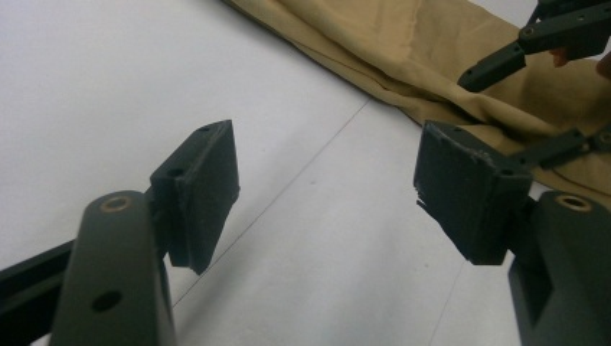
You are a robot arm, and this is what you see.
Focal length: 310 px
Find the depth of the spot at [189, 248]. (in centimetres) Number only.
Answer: 8.0
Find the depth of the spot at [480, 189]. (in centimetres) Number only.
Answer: 7.9
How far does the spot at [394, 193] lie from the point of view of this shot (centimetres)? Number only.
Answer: 16.7
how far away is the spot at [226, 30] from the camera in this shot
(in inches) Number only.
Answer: 7.6
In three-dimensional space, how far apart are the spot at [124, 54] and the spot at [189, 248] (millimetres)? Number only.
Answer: 136
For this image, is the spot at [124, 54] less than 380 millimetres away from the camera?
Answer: yep
